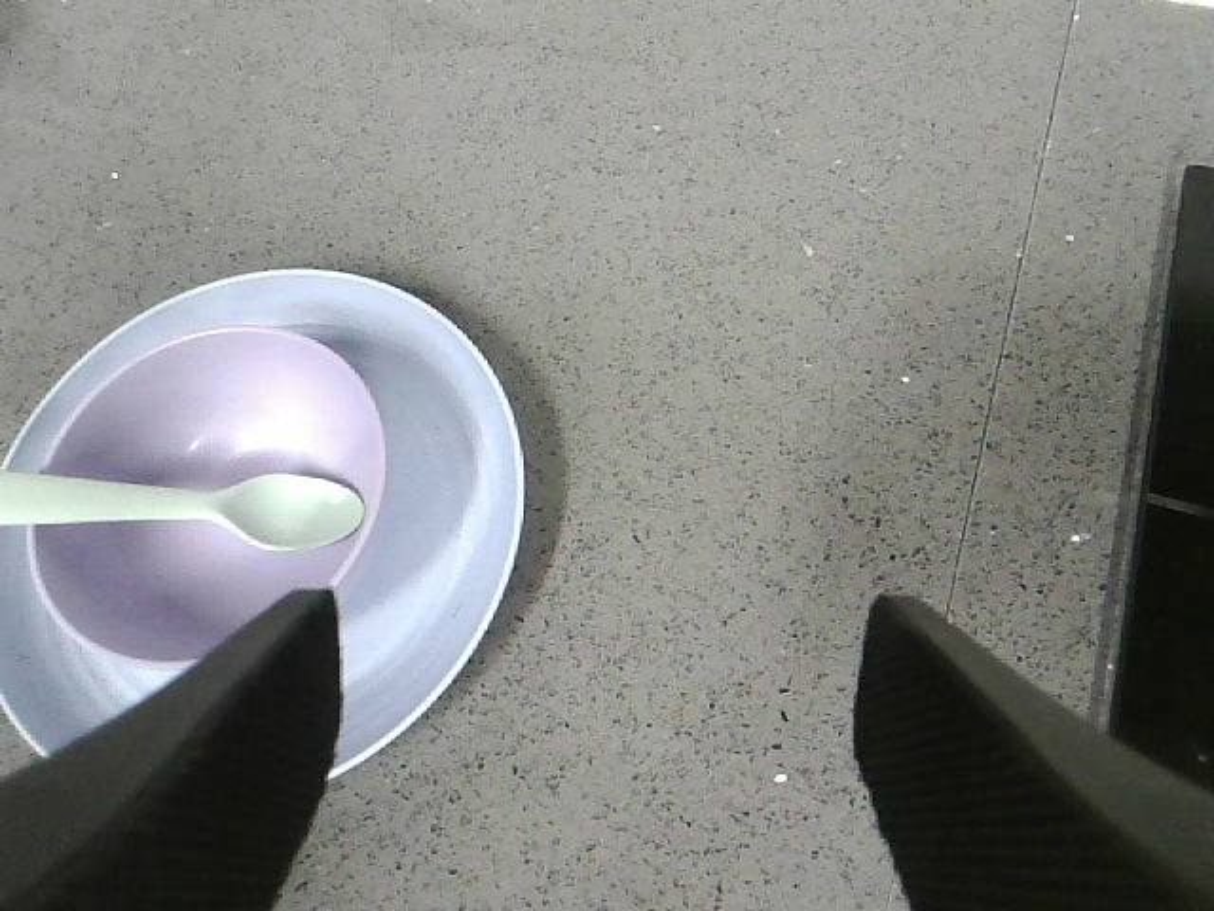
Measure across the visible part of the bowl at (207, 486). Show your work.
Physical size ≈ 13.2 cm
Edges: (38, 575), (373, 400)
Size in pixels = √((373 − 38)² + (575 − 400)²) = 378 px
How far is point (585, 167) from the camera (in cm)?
46.8
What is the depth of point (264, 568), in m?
0.382
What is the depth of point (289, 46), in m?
0.529
